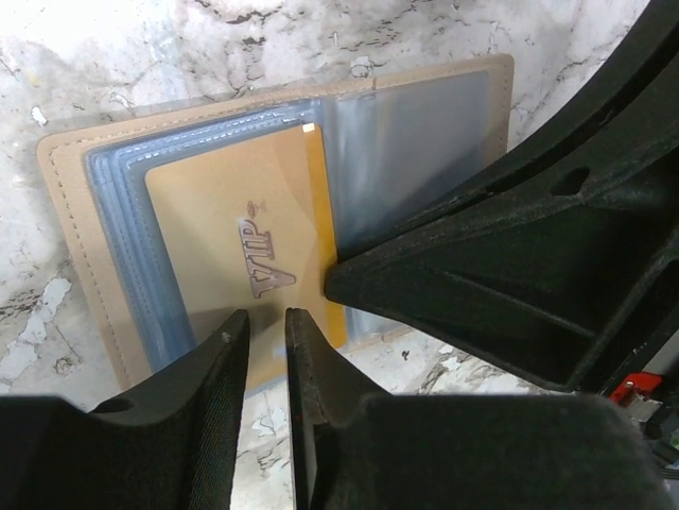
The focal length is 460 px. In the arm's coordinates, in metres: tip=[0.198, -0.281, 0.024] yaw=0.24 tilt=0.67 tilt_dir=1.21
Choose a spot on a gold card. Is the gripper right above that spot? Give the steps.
Gold card: pixel (239, 197)
Going straight down, the gripper lands at: (255, 306)
Offset right in the picture ≈ -0.005 m
Offset up in the picture ≈ 0.038 m
Picture right, in the arm's axes = (cos(yaw), sin(yaw)) = (cos(0.24), sin(0.24)) = (0.971, 0.238)
Picture up, in the arm's axes = (-sin(yaw), cos(yaw)) = (-0.238, 0.971)
Move = offset right × picture right + offset up × picture up = -0.005 × (0.971, 0.238) + 0.038 × (-0.238, 0.971) = (-0.014, 0.036) m
Target = tip + move = (0.198, -0.281) + (-0.014, 0.036) = (0.184, -0.245) m
Distance to move = √((-0.014)² + 0.036²) = 0.039 m
Lined up (within 0.02 m)? 0.039 ≥ 0.02, so no
